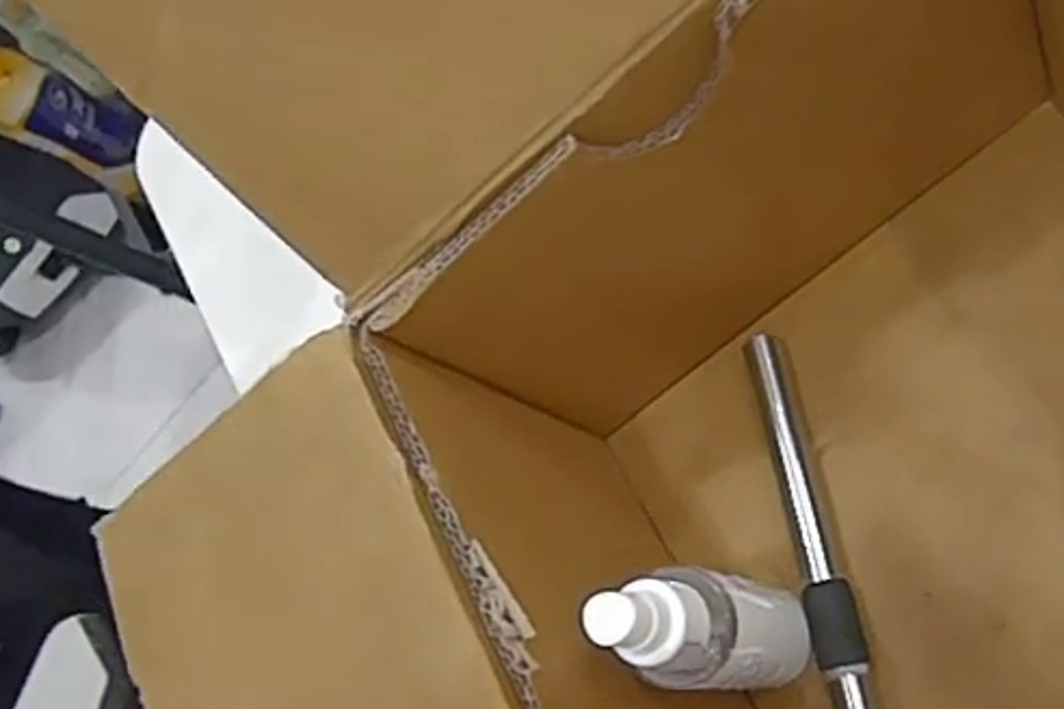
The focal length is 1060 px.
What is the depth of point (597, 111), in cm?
30.2
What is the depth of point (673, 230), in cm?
36.2
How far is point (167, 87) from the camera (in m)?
0.285
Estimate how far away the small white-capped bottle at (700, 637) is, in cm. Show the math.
Actual size ≈ 3.9 cm
Endpoints: (700, 569), (700, 692)
Apparent size = 692 - 569 = 123 px
Distance from the camera = focal length × actual size / apparent size = 1060 × 3.9 / 123 = 33.6 cm
